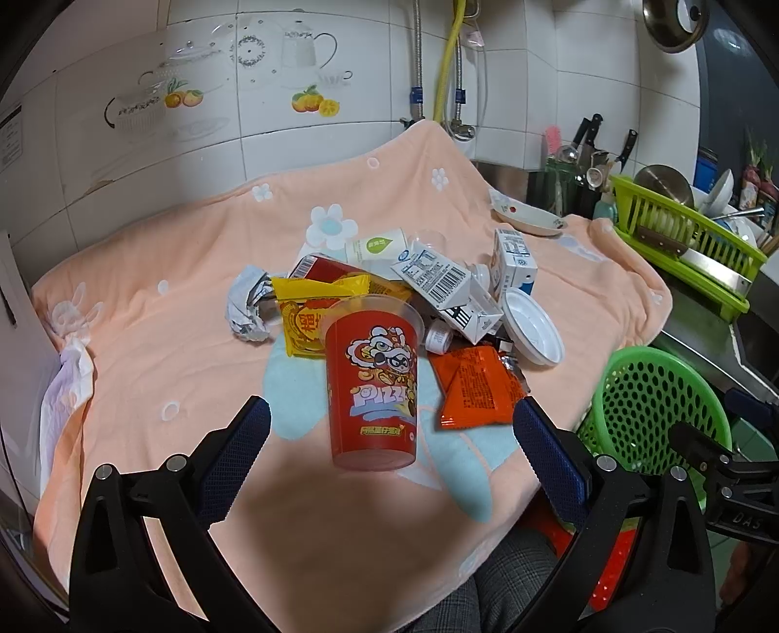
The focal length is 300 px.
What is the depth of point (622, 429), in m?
0.393
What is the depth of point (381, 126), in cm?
55.4
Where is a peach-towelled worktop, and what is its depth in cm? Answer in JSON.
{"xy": [161, 351], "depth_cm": 29.6}
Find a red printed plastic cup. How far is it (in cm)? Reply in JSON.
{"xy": [373, 385], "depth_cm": 19.0}
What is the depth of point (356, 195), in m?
0.548
